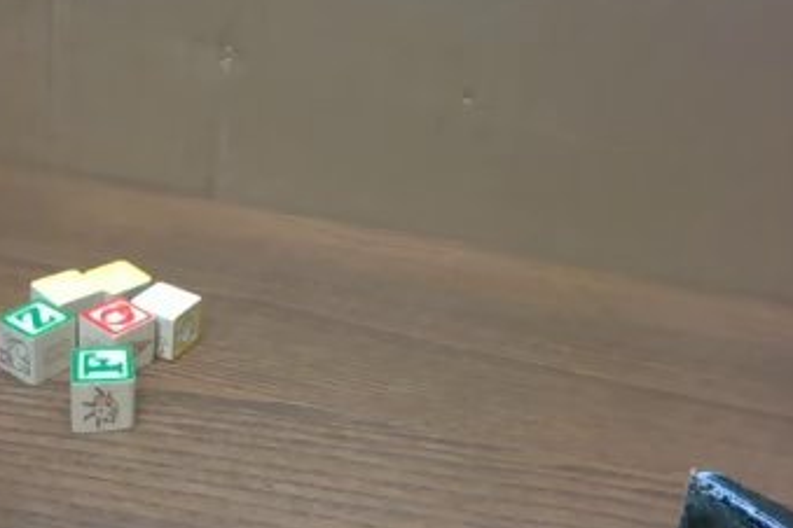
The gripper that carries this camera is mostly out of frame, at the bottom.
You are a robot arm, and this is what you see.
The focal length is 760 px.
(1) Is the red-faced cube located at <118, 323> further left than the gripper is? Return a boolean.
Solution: True
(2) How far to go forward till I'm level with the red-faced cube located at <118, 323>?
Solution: 27.9 cm.
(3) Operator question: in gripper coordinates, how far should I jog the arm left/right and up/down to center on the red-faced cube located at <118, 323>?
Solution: Left: 10.3 cm; down: 14.2 cm.
